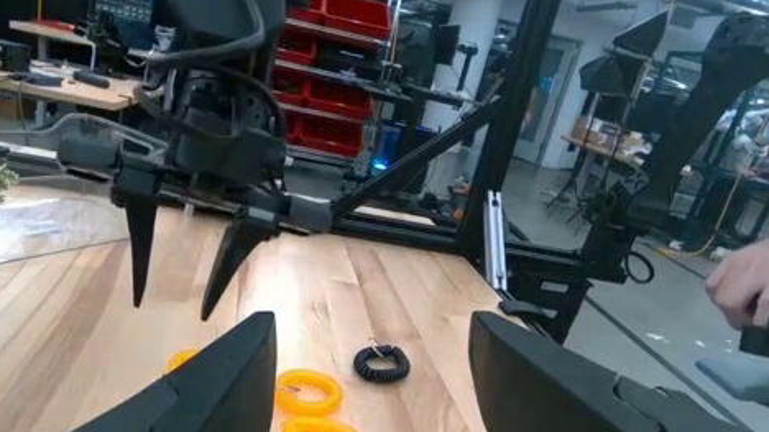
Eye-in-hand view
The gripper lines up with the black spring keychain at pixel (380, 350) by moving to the right.
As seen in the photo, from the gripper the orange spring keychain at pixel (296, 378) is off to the left.
